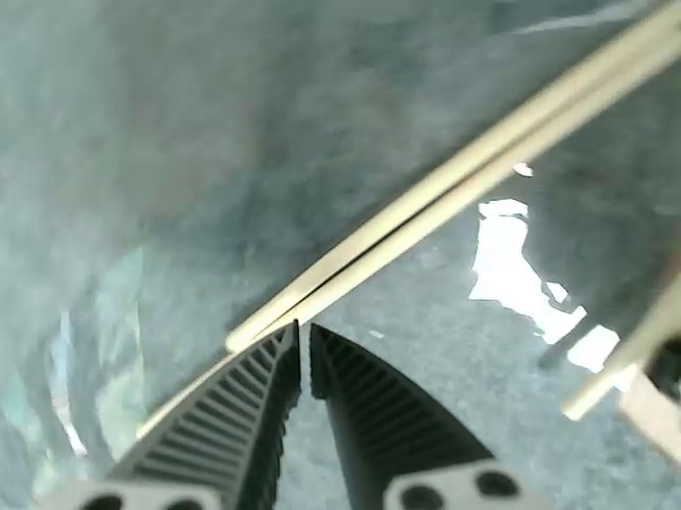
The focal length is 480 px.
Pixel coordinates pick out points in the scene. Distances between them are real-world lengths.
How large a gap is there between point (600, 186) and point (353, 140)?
66mm

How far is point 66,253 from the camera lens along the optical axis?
0.495 feet

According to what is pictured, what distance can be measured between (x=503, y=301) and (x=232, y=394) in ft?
0.277

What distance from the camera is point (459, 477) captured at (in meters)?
0.075

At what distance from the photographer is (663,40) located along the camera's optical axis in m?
0.110

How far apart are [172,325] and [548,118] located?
127mm

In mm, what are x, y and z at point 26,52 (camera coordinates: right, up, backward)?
(-83, 54, -127)

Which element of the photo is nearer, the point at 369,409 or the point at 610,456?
the point at 369,409

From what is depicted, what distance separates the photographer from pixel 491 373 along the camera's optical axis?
0.154m

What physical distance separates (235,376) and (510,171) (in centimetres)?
8.6

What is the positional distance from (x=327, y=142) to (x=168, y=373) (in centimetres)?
9.8

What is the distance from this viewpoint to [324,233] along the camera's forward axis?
13.9 cm

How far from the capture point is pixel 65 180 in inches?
5.54

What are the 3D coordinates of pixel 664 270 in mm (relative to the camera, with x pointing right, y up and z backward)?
(90, -4, -134)

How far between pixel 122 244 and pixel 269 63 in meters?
0.071

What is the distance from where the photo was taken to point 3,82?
13.1 centimetres

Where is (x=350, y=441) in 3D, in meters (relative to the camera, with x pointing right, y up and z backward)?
(0.002, -0.036, -0.093)

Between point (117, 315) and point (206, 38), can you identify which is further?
point (117, 315)

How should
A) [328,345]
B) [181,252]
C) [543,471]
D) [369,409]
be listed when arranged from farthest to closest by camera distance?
[543,471]
[181,252]
[328,345]
[369,409]

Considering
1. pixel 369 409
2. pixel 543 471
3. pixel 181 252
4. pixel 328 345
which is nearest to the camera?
pixel 369 409

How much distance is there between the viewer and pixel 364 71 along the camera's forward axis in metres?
0.120

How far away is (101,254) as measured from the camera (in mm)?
150
